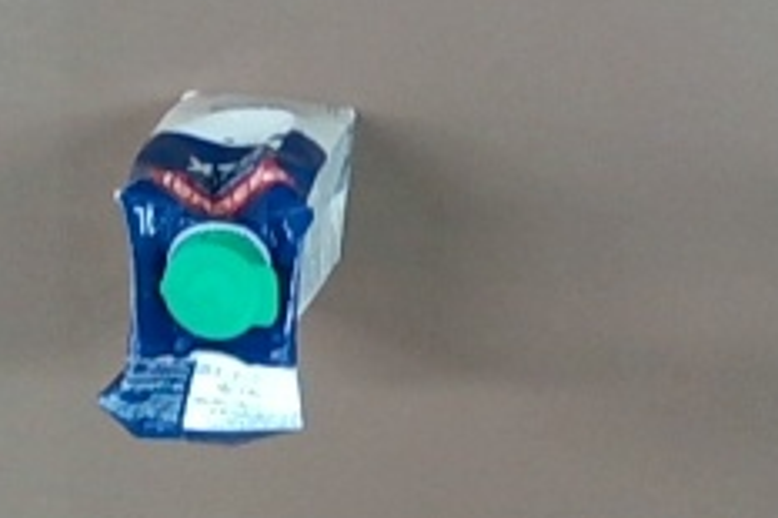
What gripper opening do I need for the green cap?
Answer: 34 mm.
